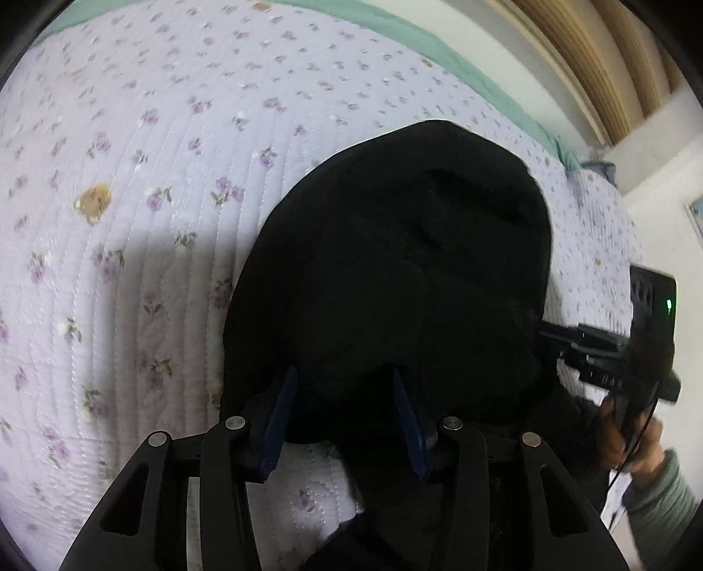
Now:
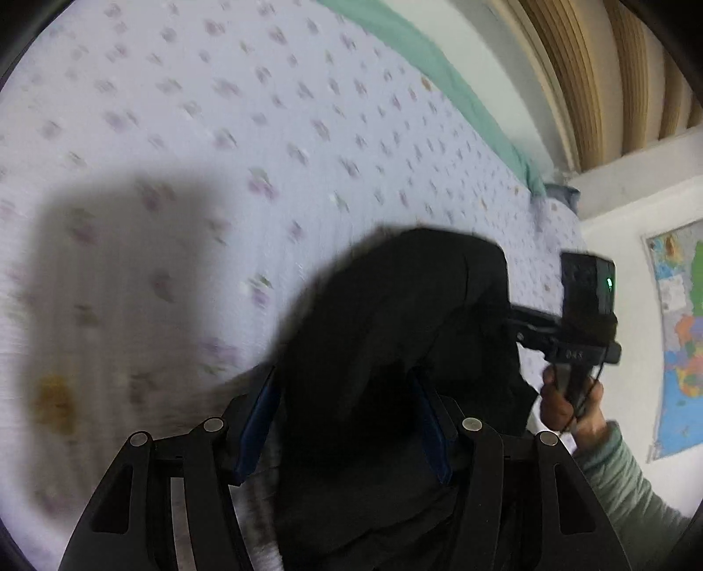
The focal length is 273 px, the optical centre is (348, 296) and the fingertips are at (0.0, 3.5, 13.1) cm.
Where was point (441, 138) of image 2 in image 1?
[452, 107]
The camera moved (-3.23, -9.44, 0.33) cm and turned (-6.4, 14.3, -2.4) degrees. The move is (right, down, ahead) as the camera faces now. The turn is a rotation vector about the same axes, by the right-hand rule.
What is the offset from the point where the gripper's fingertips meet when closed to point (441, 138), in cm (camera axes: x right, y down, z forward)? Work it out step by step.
Match in image 1: (452, 107)
Lens distortion: too large to triangulate
Estimated depth ≈ 25.4 cm
Right of the camera ≈ 10.5 cm
Down from the camera ≈ -17.6 cm
Offset = (right, down, depth) - fingertips = (10.5, -17.6, 25.4) - (0.0, 3.5, 13.1) = (10.5, -21.1, 12.3) cm
Between the fingers? no
